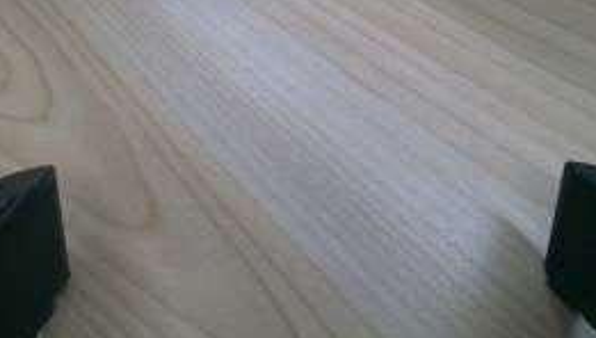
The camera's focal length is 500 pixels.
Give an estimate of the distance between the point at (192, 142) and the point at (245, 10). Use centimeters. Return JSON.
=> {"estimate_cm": 3.9}
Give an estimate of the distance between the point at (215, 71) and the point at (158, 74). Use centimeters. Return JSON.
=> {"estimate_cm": 1.3}
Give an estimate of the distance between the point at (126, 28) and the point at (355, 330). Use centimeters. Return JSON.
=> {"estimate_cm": 8.6}
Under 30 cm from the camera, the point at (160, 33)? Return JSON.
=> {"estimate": true}
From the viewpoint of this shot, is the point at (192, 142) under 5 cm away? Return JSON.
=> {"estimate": false}
